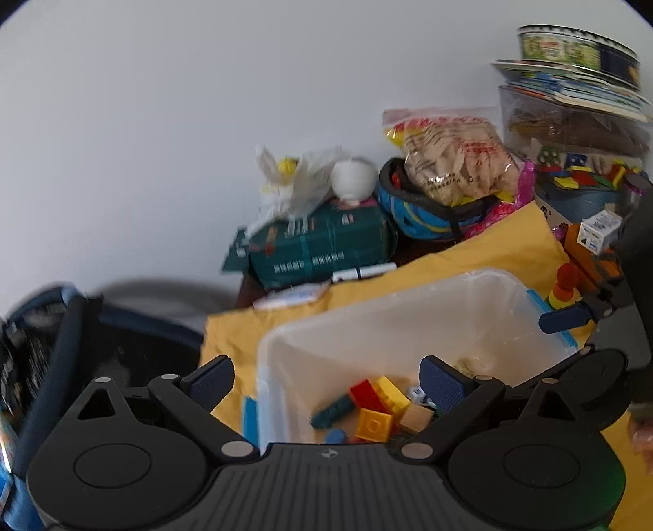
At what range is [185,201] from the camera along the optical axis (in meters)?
0.66

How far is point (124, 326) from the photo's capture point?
0.55m

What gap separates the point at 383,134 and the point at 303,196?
0.766 ft

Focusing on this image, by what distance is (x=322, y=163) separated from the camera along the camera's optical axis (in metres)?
0.53

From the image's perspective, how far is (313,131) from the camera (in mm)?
574

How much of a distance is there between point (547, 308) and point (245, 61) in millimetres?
637

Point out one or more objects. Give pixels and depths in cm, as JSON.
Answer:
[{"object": "bin", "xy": [408, 319], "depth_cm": 30.2}]

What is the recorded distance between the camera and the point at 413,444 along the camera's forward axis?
6.2cm

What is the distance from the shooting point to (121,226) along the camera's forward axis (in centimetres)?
67.2

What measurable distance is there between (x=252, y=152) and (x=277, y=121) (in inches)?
3.53

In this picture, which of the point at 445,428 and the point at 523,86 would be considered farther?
the point at 523,86

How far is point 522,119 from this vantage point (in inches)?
17.51

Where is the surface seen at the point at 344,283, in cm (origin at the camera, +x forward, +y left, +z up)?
(51.2, -2.9, 1.3)

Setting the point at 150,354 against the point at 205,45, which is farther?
the point at 150,354

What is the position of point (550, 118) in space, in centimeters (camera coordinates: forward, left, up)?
(34.6, -37.8, 29.0)

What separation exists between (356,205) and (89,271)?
33.00 inches

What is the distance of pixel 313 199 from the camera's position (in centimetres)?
57.4

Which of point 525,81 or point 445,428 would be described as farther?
point 525,81
